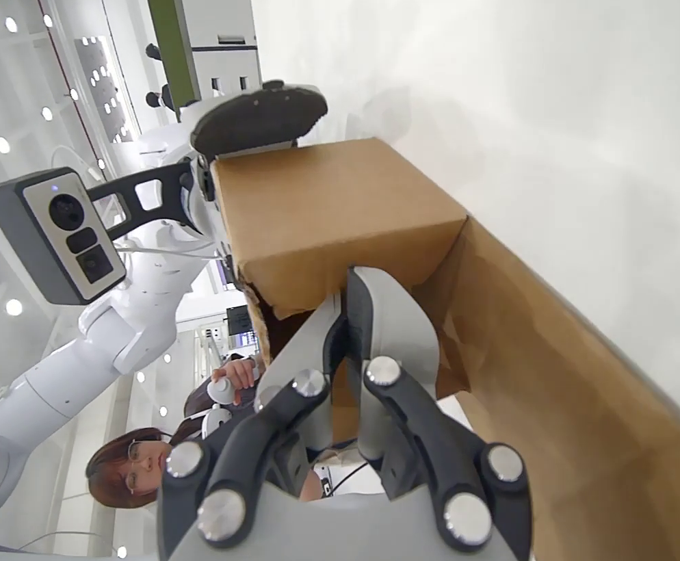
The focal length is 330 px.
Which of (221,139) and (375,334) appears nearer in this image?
(375,334)

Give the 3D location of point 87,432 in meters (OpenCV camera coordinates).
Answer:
(-3.512, 2.105, 4.441)

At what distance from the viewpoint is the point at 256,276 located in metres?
0.107

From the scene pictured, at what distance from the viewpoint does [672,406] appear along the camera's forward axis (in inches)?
2.23

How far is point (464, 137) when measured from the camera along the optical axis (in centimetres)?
10.3

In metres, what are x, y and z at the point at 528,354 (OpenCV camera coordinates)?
(0.057, 0.022, 0.094)

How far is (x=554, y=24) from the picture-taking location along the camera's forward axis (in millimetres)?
65

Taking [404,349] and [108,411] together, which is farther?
[108,411]

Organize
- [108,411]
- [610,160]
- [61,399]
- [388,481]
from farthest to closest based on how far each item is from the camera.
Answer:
[108,411], [61,399], [388,481], [610,160]

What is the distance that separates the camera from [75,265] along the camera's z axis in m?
0.171

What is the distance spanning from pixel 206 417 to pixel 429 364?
95.9cm

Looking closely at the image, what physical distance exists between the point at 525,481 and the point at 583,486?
3.7 centimetres

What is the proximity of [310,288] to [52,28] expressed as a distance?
772.7 centimetres

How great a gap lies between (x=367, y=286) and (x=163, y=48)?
91.8 centimetres

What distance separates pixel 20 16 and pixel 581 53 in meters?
7.572

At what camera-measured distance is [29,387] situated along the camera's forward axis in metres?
0.432

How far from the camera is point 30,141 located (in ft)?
15.432

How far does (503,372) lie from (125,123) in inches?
304.90

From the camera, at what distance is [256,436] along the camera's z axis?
0.073 meters

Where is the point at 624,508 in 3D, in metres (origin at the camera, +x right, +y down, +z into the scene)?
(0.069, 0.056, 0.068)

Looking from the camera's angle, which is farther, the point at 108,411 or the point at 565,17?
the point at 108,411

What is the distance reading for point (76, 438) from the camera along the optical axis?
4379 mm

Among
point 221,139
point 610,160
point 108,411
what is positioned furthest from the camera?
point 108,411
